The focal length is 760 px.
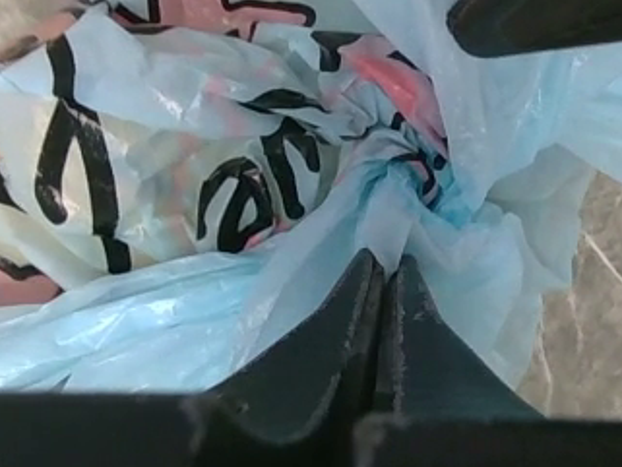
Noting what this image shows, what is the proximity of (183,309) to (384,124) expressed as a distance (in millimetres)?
57

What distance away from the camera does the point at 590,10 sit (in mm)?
104

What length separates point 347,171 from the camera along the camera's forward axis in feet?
0.509

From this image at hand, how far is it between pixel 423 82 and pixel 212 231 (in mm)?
56

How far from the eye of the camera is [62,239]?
16.8 centimetres

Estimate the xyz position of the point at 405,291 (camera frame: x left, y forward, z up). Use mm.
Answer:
(-15, 120, -9)

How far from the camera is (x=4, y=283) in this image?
0.177m

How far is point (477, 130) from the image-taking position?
15.7cm

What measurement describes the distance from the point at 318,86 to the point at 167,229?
44 mm

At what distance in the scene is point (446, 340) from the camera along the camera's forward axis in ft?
0.323

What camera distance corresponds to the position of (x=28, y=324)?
16.5 centimetres

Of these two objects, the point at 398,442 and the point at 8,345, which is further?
the point at 8,345

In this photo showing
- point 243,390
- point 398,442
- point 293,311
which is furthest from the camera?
point 293,311

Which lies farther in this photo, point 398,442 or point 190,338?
point 190,338

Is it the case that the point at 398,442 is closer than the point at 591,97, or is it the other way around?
the point at 398,442

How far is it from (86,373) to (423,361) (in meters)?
0.093

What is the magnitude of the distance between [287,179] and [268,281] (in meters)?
0.026

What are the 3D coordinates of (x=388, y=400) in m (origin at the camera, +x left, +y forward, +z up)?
(-0.009, 0.083, -0.018)

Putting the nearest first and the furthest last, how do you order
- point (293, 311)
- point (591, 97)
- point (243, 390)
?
point (243, 390) → point (293, 311) → point (591, 97)

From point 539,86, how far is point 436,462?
141 millimetres

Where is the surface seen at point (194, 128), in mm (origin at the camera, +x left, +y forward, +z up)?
(23, 155, 21)

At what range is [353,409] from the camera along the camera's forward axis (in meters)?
0.079

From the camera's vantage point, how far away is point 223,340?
162 millimetres
